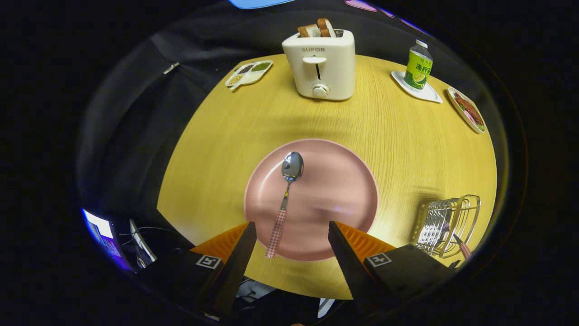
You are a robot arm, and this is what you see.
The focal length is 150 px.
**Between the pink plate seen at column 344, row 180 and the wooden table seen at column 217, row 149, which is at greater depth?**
Of the pink plate seen at column 344, row 180 and the wooden table seen at column 217, row 149, the camera is farther from the wooden table.

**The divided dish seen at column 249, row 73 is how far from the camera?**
Seen from the camera, the divided dish seen at column 249, row 73 lies at a depth of 39.1cm.

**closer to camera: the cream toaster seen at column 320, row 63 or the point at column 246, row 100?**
Between the cream toaster seen at column 320, row 63 and the point at column 246, row 100, the lens is nearest to the cream toaster seen at column 320, row 63.

